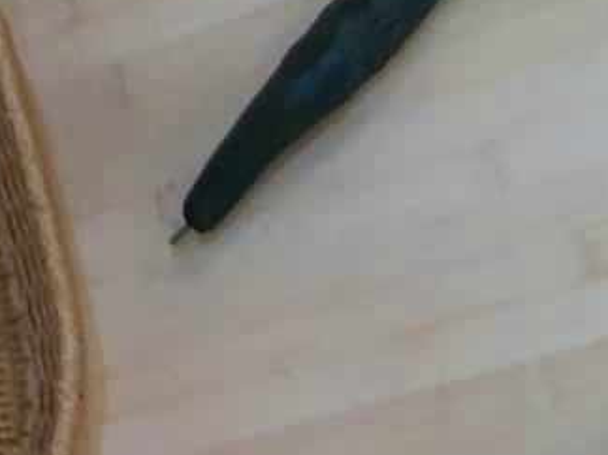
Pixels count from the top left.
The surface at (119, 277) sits 53 centimetres from the camera.
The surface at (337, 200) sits 52 centimetres from the camera.
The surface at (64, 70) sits 56 centimetres from the camera.
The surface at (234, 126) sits 52 centimetres from the camera.
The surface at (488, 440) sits 48 centimetres from the camera.
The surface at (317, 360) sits 50 centimetres from the camera.
